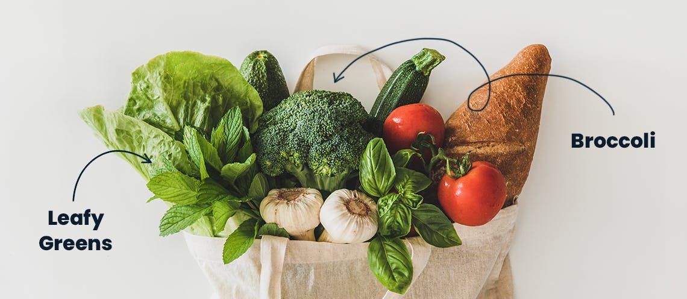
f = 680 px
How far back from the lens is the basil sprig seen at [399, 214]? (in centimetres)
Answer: The depth is 68.8 cm.
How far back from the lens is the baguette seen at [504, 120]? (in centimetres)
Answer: The depth is 74.5 cm.
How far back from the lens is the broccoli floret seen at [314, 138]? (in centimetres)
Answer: The depth is 70.5 cm.
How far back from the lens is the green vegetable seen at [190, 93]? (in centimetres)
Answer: The depth is 75.8 cm.
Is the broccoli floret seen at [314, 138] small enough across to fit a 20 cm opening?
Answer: Yes
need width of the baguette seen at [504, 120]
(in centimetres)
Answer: Something like 8.8 cm.
